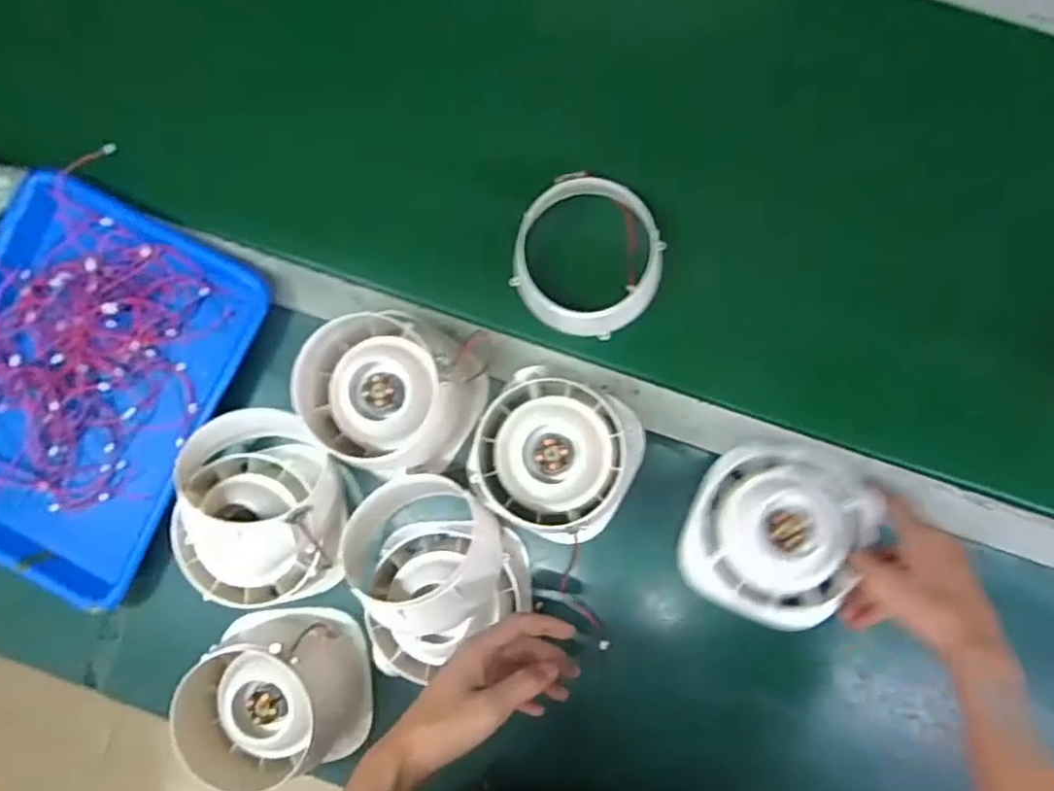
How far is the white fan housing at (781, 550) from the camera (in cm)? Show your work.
Edge pixels: (693, 498), (855, 584)
Actual size ≈ 14.8 cm
Apparent size = √((855 − 693)² + (584 − 498)²) = 183 px
Focal length ≈ 670 px
Depth = focal length × actual size ÷ apparent size = 670 × 14.8 ÷ 183 = 54.2 cm
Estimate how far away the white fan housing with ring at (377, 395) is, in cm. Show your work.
Edge pixels: (289, 392), (489, 392)
Actual size ≈ 16.7 cm
Apparent size = 489 − 289 = 200 px
Depth = focal length × actual size ÷ apparent size = 670 × 16.7 ÷ 200 = 55.9 cm
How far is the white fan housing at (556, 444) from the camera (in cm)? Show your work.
Edge pixels: (479, 422), (628, 492)
Actual size ≈ 13.7 cm
Apparent size = √((628 − 479)² + (492 − 422)²) = 165 px
Depth = focal length × actual size ÷ apparent size = 670 × 13.7 ÷ 165 = 55.6 cm
